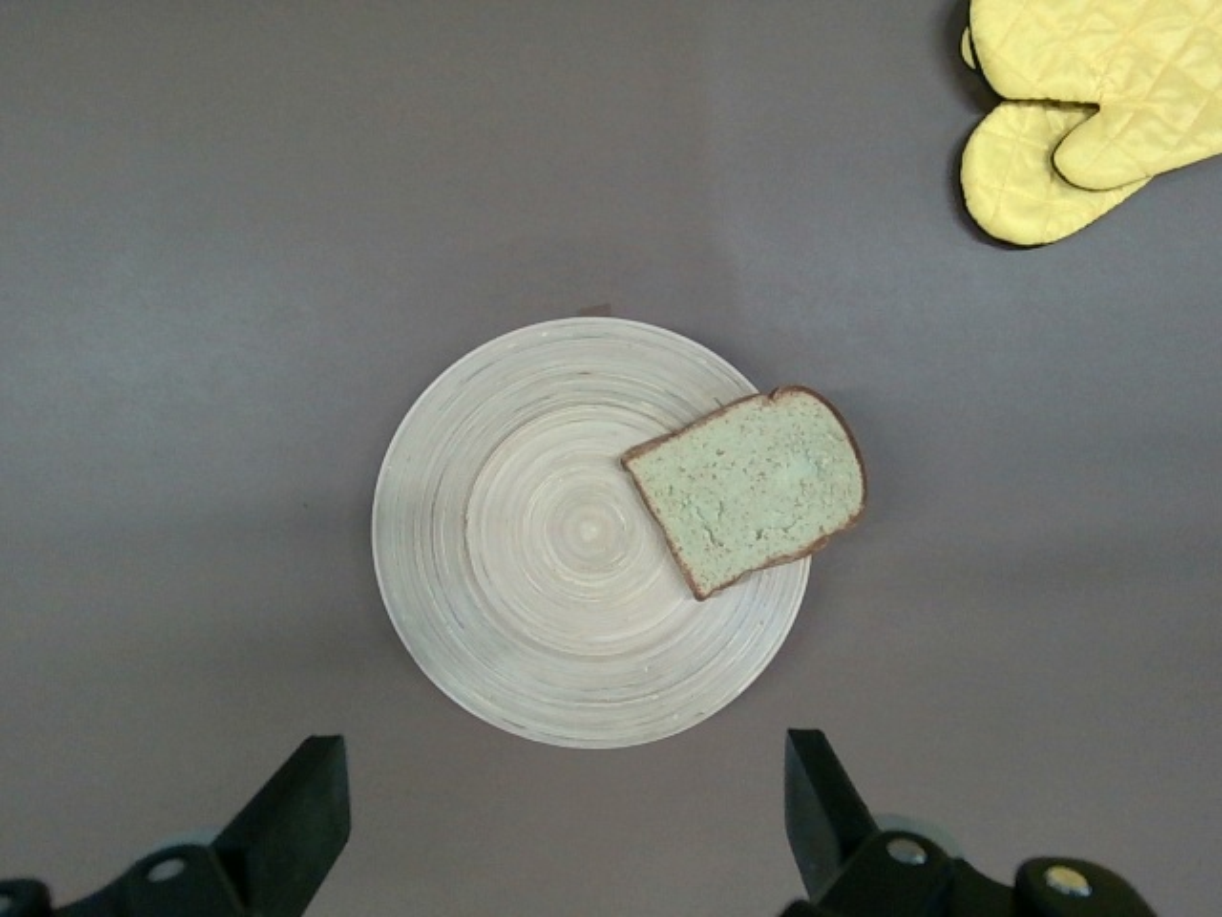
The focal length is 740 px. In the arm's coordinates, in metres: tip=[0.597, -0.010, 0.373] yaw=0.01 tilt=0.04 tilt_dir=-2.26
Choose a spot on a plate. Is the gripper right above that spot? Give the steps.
Plate: pixel (526, 554)
Spot straight below the gripper: (616, 492)
Gap right in the picture ≈ -0.065 m
Gap up in the picture ≈ -0.044 m
Picture right, in the arm's axes = (cos(yaw), sin(yaw)) = (cos(0.01), sin(0.01)) = (1.000, 0.010)
Picture up, in the arm's axes = (-sin(yaw), cos(yaw)) = (-0.010, 1.000)
Move = gap right × picture right + gap up × picture up = -0.065 × (1.000, 0.010) + (-0.044) × (-0.010, 1.000) = (-0.065, -0.045) m
New position = tip + move = (0.597, -0.010) + (-0.065, -0.045) = (0.532, -0.055) m
Distance to move = √((-0.065)² + (-0.045)²) = 0.079 m
Lined up (within 0.02 m)? 0.079 ≥ 0.02, so no
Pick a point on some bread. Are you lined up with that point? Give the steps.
Bread: pixel (749, 490)
Spot straight below the gripper: (616, 492)
Gap right in the picture ≈ 0.089 m
Gap up in the picture ≈ 0.007 m
Picture right, in the arm's axes = (cos(yaw), sin(yaw)) = (cos(0.01), sin(0.01)) = (1.000, 0.010)
Picture up, in the arm's axes = (-sin(yaw), cos(yaw)) = (-0.010, 1.000)
Move = gap right × picture right + gap up × picture up = 0.089 × (1.000, 0.010) + 0.007 × (-0.010, 1.000) = (0.089, 0.008) m
New position = tip + move = (0.597, -0.010) + (0.089, 0.008) = (0.686, -0.002) m
Distance to move = √(0.089² + 0.008²) = 0.089 m
Lined up (within 0.02 m)? 0.089 ≥ 0.02, so no
